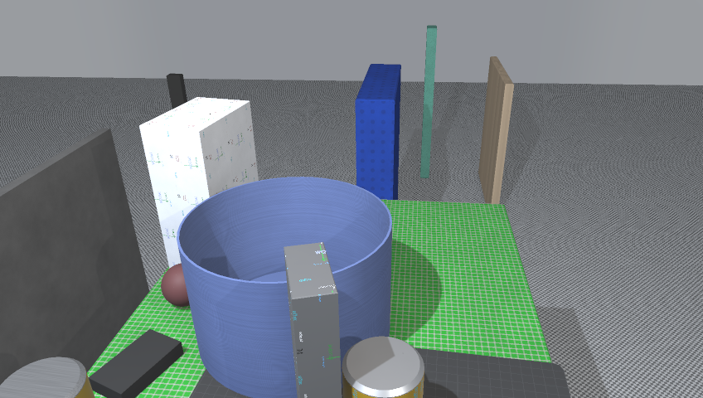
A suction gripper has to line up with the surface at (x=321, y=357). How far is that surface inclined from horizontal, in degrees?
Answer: about 90 deg
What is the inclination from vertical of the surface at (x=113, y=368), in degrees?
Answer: about 90 deg
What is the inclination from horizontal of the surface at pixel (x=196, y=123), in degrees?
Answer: about 0 deg
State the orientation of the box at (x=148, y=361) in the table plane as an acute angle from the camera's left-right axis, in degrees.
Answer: about 63 deg
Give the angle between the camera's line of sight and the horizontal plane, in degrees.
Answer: about 27 deg
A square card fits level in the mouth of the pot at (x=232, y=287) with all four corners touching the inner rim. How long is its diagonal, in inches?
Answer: about 9.5 inches
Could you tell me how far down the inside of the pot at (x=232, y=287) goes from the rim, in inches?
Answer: about 6.0 inches
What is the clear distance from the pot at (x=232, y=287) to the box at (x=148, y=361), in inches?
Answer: about 0.7 inches
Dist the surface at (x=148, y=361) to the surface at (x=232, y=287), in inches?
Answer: about 7.0 inches
